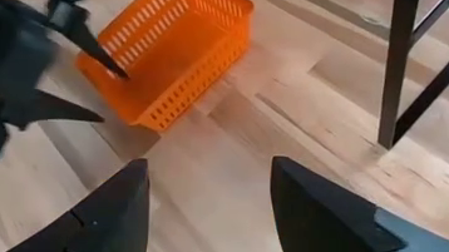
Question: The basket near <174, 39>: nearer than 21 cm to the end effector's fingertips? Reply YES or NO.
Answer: NO.

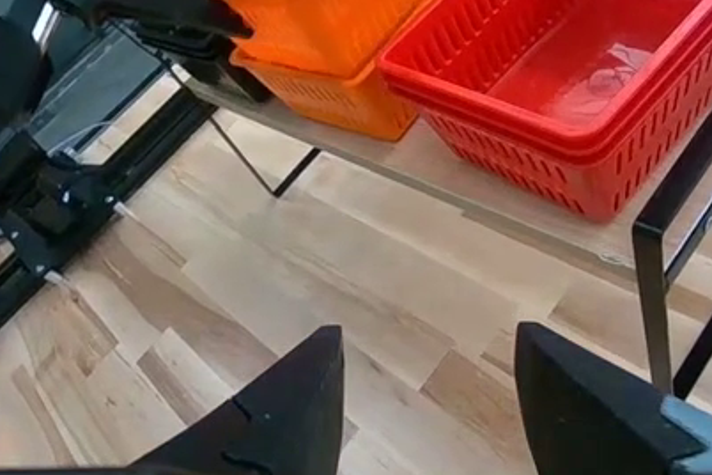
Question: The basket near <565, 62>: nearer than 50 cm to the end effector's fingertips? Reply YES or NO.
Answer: YES.

